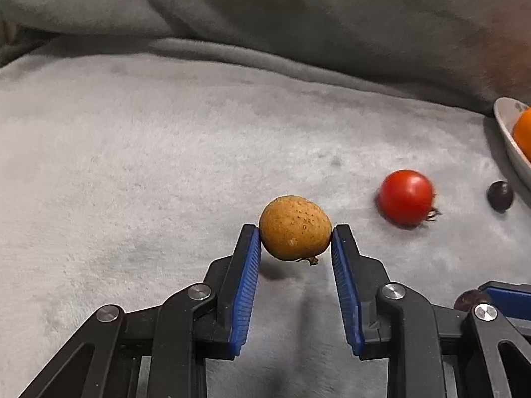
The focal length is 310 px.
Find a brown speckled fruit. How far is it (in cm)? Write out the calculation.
Pixel: (295, 229)
Opposite edges: (259, 220), (330, 237)
Apparent size = √((330 − 259)² + (237 − 220)²) = 73 px
True size ≈ 2.8 cm
Depth = focal length × true size ÷ apparent size = 310 × 2.8 ÷ 73 = 11.9 cm
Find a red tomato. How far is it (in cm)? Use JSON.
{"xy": [406, 193], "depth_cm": 16.3}
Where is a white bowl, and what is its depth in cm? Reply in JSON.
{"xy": [509, 109], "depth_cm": 29.9}
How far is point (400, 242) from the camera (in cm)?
16.6
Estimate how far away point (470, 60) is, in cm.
25.4
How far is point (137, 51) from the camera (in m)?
0.217
